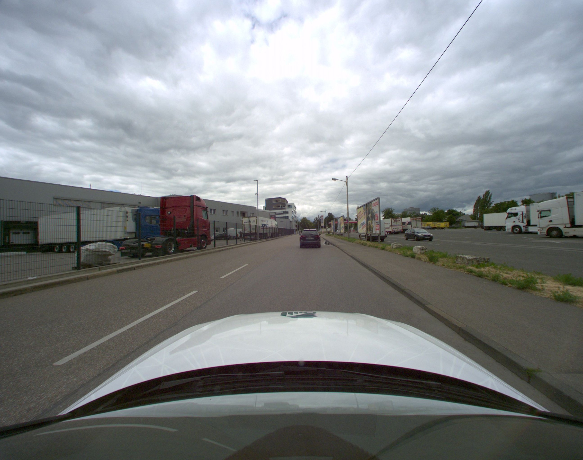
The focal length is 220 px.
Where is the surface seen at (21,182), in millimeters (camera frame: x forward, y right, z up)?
(30606, -38513, 6468)

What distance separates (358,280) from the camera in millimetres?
6563

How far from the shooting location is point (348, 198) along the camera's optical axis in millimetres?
28975

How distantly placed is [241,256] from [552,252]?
16607 mm

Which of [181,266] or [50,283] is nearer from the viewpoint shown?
[50,283]

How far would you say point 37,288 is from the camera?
5586 millimetres

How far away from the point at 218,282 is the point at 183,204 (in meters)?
10.9

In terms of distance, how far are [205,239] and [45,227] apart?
22.0m

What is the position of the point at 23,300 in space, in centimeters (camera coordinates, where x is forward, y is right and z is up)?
(484, -603, -157)

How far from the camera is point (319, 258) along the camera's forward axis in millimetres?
11804

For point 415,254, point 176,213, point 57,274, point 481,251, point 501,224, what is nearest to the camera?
point 57,274

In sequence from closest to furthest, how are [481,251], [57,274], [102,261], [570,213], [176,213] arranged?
1. [57,274]
2. [102,261]
3. [481,251]
4. [176,213]
5. [570,213]

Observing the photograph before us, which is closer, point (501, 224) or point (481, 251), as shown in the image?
point (481, 251)

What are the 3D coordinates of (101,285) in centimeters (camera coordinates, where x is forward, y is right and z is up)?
(623, -554, -160)

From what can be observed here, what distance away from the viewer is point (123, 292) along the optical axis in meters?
5.48

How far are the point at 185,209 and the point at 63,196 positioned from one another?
34799 mm

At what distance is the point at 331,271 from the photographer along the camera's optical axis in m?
7.91

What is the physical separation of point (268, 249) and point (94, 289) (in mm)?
12421

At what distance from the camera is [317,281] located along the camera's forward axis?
6490mm

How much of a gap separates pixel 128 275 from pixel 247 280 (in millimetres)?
4287

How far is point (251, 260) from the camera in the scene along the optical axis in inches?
443

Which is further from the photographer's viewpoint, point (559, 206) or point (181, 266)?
point (559, 206)

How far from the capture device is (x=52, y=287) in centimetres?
587
